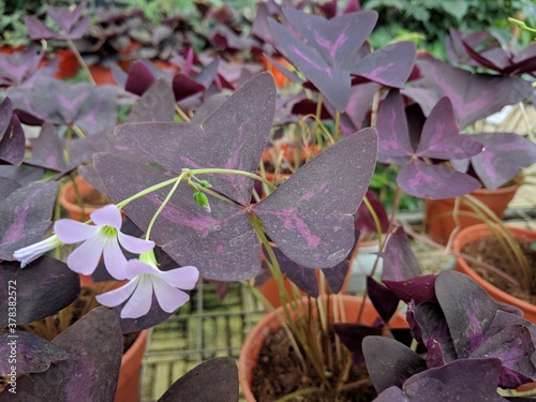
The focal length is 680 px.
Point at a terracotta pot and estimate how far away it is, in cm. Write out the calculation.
Position in the image: (447, 206)
Edge pixels: (426, 225), (518, 188)
Apparent span = √((518 − 426)² + (225 − 188)²) = 99 px
Physical span ≈ 8.8 cm
Depth = focal length × physical span ÷ apparent span = 680 × 8.8 ÷ 99 = 60.4 cm
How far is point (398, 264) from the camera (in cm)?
26.9
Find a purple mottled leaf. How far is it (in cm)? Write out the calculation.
Position in the image: (185, 222)
Edge pixels: (93, 160), (258, 269)
Apparent span = √((258 − 93)² + (269 − 160)²) = 198 px
Physical span ≈ 6.0 cm
Depth = focal length × physical span ÷ apparent span = 680 × 6.0 ÷ 198 = 20.6 cm
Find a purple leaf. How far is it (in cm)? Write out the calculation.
Position in the image: (213, 138)
Edge pixels: (129, 148), (271, 123)
Apparent span = √((271 − 129)² + (148 − 123)²) = 144 px
Physical span ≈ 4.8 cm
Depth = focal length × physical span ÷ apparent span = 680 × 4.8 ÷ 144 = 22.7 cm
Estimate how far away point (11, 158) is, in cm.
27.9
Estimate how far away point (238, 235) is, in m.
0.207
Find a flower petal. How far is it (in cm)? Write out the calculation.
Position in the image: (73, 231)
Edge pixels: (54, 229), (97, 232)
Apparent span = √((97 − 54)² + (232 − 229)²) = 43 px
Physical span ≈ 1.2 cm
Depth = focal length × physical span ÷ apparent span = 680 × 1.2 ÷ 43 = 19.0 cm
